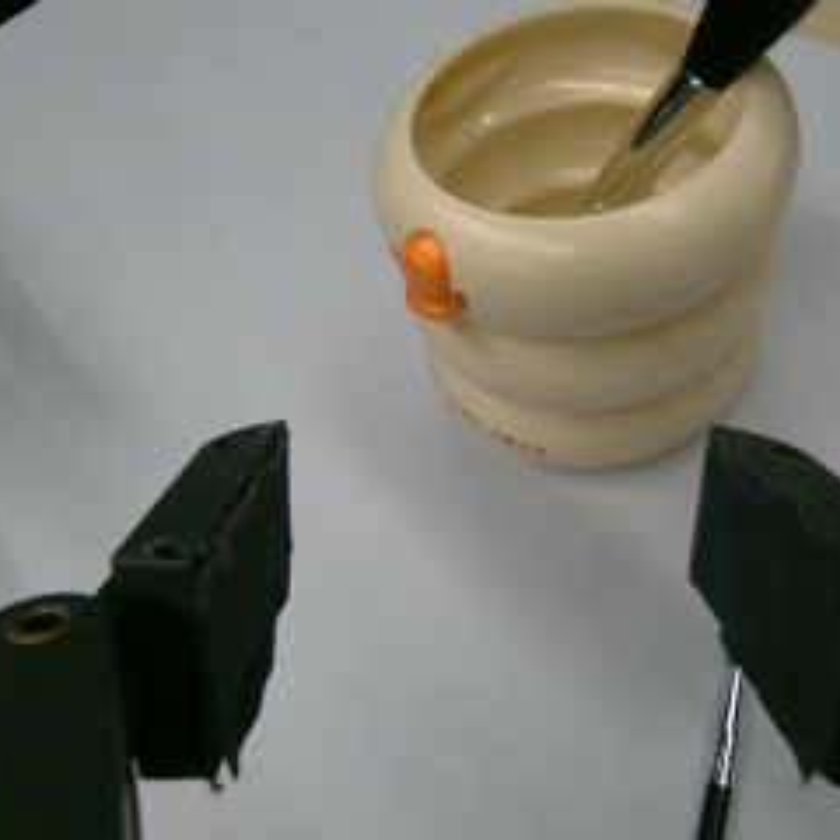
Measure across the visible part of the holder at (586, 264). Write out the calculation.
Physical size ≈ 9.9 cm
Opposite edges: (380, 179), (768, 272)
Apparent size = √((768 - 380)² + (272 - 179)²) = 399 px
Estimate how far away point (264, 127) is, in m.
0.372
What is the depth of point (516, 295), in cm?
16.9
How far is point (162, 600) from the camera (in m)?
0.068
